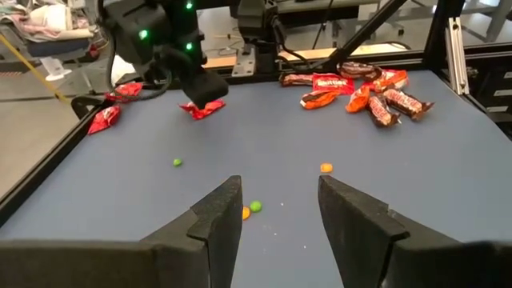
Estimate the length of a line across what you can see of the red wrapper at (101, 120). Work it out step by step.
True size ≈ 6.6 cm
Opposite edges: (90, 126), (120, 111)
Size in the image = √((120 - 90)² + (126 - 111)²) = 34 px
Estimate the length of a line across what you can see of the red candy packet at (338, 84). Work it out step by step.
True size ≈ 8.4 cm
Opposite edges: (313, 81), (353, 86)
Size in the image = √((353 - 313)² + (86 - 81)²) = 40 px
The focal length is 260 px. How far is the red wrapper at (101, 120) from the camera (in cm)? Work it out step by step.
Distance from the camera = focal length × true size / size in the image = 260 × 6.6 / 34 = 50.5 cm
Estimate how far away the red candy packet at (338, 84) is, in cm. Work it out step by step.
Distance from the camera = focal length × true size / size in the image = 260 × 8.4 / 40 = 54.6 cm
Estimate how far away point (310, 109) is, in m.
0.492
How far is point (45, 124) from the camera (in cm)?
236.5
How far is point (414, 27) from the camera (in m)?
3.045
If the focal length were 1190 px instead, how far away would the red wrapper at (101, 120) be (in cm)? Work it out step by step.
Distance from the camera = focal length × true size / size in the image = 1190 × 6.6 / 34 = 231.0 cm
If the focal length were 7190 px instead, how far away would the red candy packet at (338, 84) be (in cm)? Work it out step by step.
Distance from the camera = focal length × true size / size in the image = 7190 × 8.4 / 40 = 1509.9 cm
